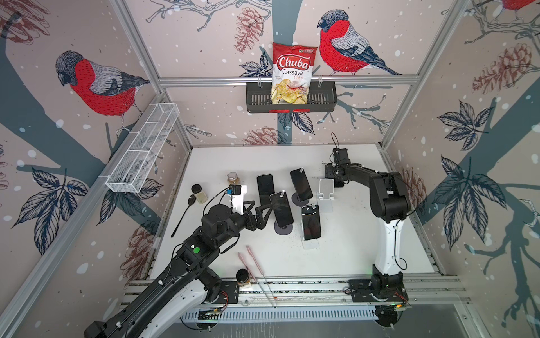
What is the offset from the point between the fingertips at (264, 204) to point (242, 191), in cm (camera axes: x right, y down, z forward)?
-6.4, -5.7, -7.6
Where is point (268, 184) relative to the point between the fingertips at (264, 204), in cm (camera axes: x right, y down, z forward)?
0.8, -4.9, 18.3
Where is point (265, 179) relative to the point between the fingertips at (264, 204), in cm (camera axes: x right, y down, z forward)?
-0.7, -7.1, 17.8
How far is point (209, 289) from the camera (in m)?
0.63
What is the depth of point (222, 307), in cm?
71.5
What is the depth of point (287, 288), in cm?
77.1
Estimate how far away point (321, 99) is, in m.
0.96
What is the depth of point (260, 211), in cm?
60.9
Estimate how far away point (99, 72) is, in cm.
66.7
